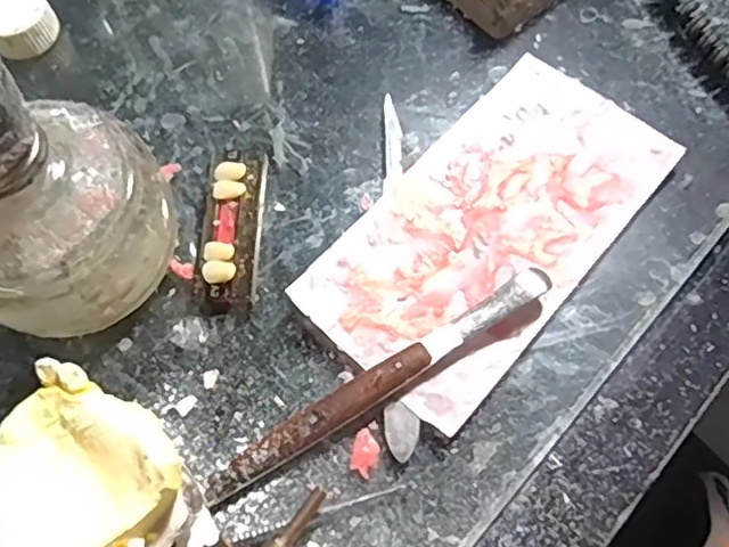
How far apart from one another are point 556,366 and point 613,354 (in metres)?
0.021

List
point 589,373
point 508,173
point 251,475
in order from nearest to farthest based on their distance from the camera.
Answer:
point 251,475, point 589,373, point 508,173

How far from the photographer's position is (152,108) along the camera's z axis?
0.905ft

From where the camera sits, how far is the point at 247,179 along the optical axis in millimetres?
255

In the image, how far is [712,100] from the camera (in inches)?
10.85

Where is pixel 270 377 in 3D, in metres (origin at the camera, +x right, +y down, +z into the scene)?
(-0.033, 0.036, 0.235)

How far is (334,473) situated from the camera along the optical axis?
0.725ft

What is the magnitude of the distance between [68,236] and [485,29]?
18.6 cm

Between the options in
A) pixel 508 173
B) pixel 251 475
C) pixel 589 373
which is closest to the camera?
pixel 251 475

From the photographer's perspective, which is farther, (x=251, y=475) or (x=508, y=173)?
(x=508, y=173)

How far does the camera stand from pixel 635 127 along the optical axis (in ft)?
0.868

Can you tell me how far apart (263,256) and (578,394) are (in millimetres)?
122

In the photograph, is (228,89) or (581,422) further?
(228,89)

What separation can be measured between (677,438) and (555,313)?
57mm

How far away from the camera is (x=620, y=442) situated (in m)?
0.228

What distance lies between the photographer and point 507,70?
0.281m

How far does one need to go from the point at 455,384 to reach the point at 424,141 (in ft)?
0.322

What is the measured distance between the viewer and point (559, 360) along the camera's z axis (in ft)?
0.773

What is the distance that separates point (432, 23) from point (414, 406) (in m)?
0.167

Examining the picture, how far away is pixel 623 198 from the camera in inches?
10.01

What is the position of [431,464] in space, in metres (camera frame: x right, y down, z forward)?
(0.022, 0.063, 0.223)

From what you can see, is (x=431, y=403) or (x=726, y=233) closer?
(x=431, y=403)

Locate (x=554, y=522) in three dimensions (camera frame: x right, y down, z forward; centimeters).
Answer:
(6.1, 8.1, 21.9)
